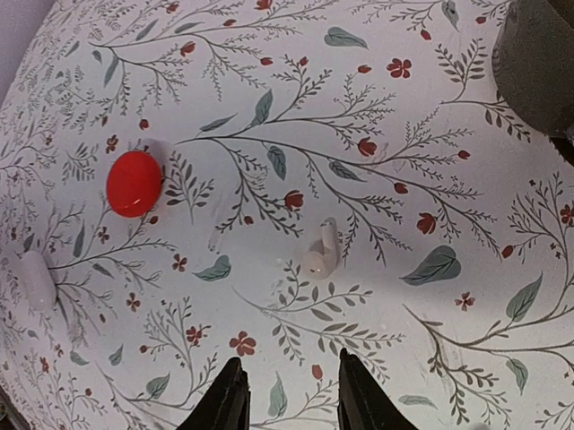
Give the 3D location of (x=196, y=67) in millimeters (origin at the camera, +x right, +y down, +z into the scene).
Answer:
(-73, -116, 218)

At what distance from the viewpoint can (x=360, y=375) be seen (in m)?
0.076

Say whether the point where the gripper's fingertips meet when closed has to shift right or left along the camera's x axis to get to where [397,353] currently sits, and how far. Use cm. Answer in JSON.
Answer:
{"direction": "right", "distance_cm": 5.9}

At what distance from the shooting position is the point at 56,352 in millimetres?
224

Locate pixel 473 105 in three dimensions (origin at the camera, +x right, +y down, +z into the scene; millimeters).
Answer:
(115, -67, 157)

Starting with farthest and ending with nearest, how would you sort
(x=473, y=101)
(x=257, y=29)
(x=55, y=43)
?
(x=55, y=43) → (x=257, y=29) → (x=473, y=101)

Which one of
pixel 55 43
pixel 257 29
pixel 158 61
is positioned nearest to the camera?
pixel 257 29

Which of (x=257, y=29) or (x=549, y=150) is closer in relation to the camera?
(x=549, y=150)

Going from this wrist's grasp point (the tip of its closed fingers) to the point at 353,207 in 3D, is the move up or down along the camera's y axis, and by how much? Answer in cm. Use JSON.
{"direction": "up", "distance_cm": 5.5}

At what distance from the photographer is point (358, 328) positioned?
0.159 meters

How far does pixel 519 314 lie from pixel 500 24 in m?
0.199

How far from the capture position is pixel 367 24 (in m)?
0.184

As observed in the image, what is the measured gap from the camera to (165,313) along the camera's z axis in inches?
7.60

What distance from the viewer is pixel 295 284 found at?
0.172 meters

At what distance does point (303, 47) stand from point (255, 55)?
0.036 metres

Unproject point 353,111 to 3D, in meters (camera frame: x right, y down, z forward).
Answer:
(0.040, -0.062, 0.177)

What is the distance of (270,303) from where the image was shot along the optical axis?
0.572ft

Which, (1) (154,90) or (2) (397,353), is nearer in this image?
(2) (397,353)

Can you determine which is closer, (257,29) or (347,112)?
(347,112)

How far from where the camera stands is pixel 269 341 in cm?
17.1

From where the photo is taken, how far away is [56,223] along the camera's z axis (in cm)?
24.3

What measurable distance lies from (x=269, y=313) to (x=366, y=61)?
17.1 cm

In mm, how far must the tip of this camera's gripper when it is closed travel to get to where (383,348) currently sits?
82

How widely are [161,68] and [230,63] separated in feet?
0.229

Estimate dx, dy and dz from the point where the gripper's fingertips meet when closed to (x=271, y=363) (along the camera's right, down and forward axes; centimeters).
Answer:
(-1.1, 3.8, 7.5)

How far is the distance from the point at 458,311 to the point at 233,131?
178 millimetres

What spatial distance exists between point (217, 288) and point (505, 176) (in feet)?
0.617
